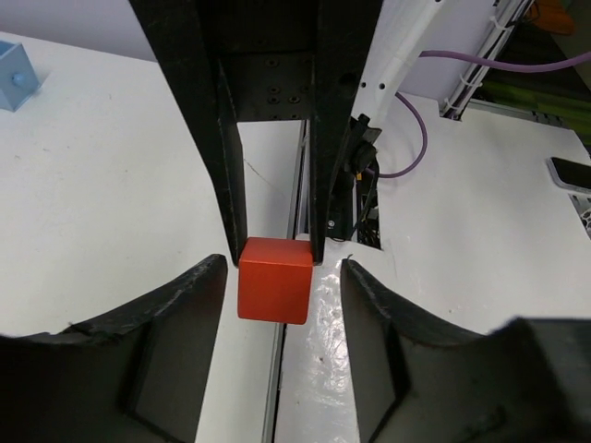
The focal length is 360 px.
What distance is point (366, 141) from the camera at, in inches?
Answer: 18.1 inches.
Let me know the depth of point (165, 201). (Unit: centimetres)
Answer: 51.0 centimetres.
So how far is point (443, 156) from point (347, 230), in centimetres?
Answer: 28.2 centimetres.
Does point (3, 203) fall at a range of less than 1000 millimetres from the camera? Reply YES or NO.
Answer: YES.
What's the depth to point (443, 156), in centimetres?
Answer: 67.4 centimetres.
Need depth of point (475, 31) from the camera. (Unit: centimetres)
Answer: 63.0 centimetres.
